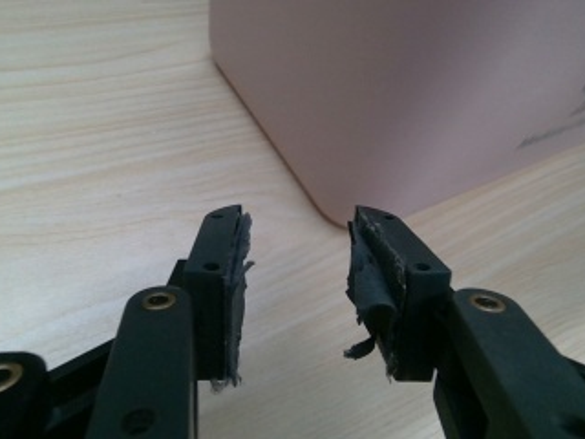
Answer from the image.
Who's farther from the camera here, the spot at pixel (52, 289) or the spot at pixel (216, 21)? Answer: spot at pixel (216, 21)
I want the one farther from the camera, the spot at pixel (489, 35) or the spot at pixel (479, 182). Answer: spot at pixel (479, 182)
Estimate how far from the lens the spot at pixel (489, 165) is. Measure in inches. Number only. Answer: 7.1
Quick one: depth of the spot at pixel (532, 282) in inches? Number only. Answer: 6.9
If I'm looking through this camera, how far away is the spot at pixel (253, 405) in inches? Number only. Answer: 4.9
